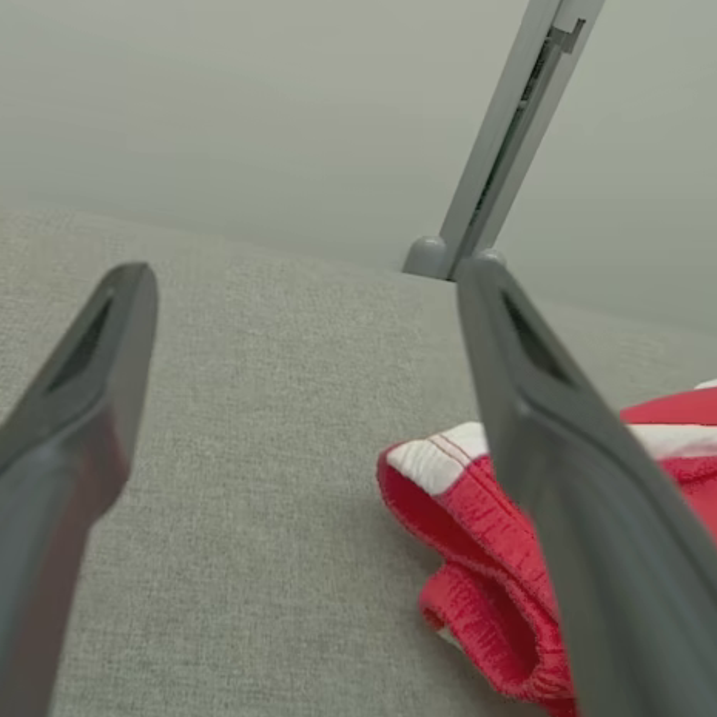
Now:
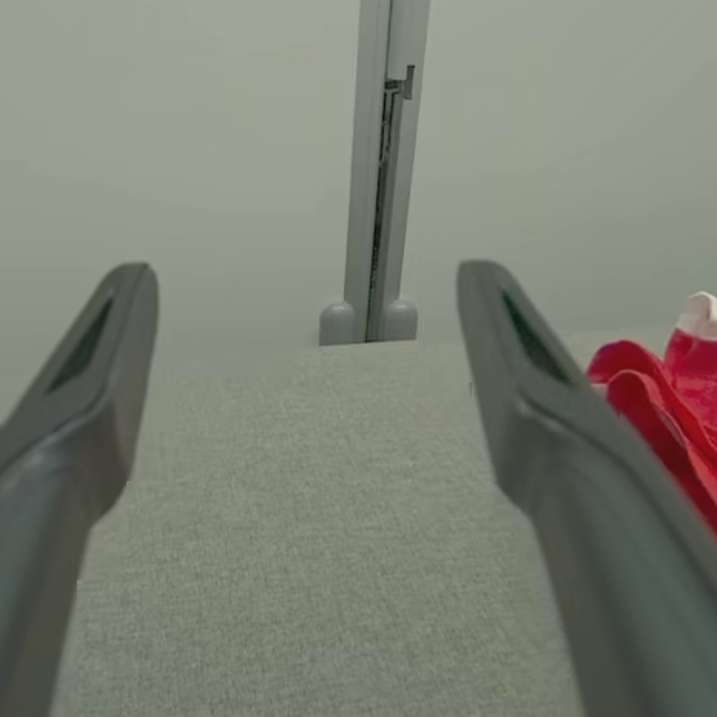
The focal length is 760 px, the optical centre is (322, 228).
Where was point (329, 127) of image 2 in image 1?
[479, 59]
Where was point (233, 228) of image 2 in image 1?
[355, 136]
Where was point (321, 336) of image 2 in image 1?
[407, 265]
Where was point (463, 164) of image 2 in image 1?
[599, 131]
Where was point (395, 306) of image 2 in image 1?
[485, 253]
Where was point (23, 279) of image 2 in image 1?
[142, 133]
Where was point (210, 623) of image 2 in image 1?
[363, 525]
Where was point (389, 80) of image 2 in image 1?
[554, 29]
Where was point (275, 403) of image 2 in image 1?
[411, 326]
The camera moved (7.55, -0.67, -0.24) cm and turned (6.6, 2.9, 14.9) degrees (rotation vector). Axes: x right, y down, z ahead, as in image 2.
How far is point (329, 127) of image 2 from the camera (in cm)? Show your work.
In image 1: (479, 59)
Lens distortion: small
Without the rotation = (479, 59) rotated by (-6.6, -2.9, -14.9) degrees = (401, 120)
Disparity in x = 401 - 329 = 72 px
Pixels from centre = 401 - 322 = 79 px
Depth = (focal length * move right - pixels from centre * move ahead) / disparity = (760 * 7.55 - 79 * (-0.24)) / 72 = (5738 - (-18.96)) / 72 = 5756.96 / 72 = 80.0 cm
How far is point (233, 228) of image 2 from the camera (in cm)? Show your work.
In image 1: (355, 136)
Lens distortion: small
Without the rotation = (355, 136) rotated by (-6.6, -2.9, -14.9) degrees = (304, 223)
Disparity in x = 304 - 233 = 71 px
Pixels from centre = 304 - 322 = -18 px
Depth = (focal length * move right - pixels from centre * move ahead) / disparity = (760 * 7.55 - (-18) * (-0.24)) / 71 = (5738 - 4.32) / 71 = 5733.68 / 71 = 80.8 cm
